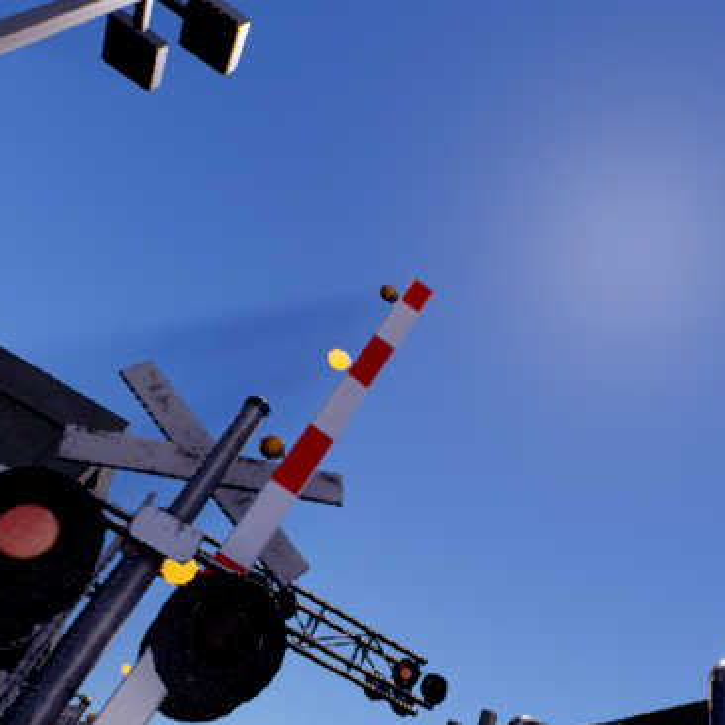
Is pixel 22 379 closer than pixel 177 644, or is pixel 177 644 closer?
pixel 177 644

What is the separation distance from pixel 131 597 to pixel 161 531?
403mm

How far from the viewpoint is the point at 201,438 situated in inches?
188

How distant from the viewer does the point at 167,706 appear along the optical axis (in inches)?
148

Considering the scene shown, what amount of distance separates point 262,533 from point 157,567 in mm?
710

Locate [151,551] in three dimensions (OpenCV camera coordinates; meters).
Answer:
(-1.26, 1.18, 3.93)

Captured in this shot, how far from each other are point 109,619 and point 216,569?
639mm

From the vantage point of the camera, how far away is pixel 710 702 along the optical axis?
21.3 meters

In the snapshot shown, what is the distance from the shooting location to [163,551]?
3.88 m

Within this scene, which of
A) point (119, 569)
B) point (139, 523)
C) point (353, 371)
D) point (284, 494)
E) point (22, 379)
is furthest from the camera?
point (22, 379)

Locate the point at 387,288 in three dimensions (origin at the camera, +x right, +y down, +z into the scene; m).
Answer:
(0.29, -0.70, 6.37)

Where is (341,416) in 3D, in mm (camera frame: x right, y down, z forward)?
(-139, 475, 5208)

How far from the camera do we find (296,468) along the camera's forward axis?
4754 millimetres

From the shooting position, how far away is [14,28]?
6.62 meters

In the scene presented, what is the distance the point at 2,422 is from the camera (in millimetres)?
16061

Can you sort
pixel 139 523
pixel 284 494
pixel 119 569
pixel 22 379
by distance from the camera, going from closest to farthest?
pixel 139 523, pixel 284 494, pixel 119 569, pixel 22 379

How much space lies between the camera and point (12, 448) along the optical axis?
1579 centimetres

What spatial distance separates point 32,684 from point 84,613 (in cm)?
148

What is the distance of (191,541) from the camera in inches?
157

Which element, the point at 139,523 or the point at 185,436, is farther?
the point at 185,436

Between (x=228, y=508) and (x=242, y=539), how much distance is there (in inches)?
13.4

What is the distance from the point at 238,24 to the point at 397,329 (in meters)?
4.42
